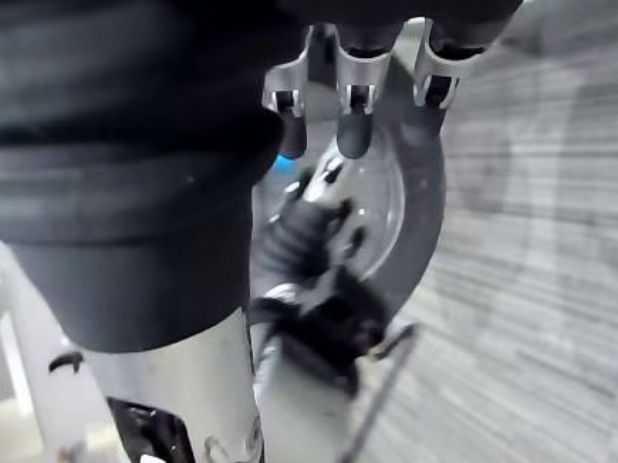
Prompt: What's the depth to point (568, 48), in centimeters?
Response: It's 67.2 centimeters away.

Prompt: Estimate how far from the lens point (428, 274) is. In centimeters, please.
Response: The camera is 104.0 centimeters from point (428, 274).

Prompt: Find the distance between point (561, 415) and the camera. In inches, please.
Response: I'd estimate 30.0 inches.

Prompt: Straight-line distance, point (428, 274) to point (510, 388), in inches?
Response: About 12.1 inches apart.

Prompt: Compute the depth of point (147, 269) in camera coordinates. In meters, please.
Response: About 0.063 meters from the camera.

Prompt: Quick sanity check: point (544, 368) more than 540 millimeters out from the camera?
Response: Yes

